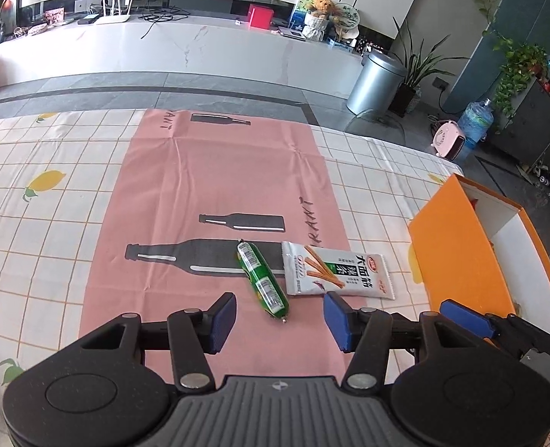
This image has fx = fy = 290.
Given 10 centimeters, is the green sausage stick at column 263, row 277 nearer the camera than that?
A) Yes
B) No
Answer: B)
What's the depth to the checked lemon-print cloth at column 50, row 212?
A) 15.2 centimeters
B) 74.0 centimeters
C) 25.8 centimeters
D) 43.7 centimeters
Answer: C)
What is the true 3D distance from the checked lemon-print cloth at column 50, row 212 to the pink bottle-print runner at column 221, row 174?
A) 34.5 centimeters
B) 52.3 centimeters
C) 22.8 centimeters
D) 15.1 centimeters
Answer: C)
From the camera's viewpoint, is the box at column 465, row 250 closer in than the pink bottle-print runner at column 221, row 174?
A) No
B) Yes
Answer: B)
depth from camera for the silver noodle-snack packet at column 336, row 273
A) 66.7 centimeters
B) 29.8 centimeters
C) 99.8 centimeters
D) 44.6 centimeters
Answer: B)
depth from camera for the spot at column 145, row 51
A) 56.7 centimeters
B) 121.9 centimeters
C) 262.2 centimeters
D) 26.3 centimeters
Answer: B)
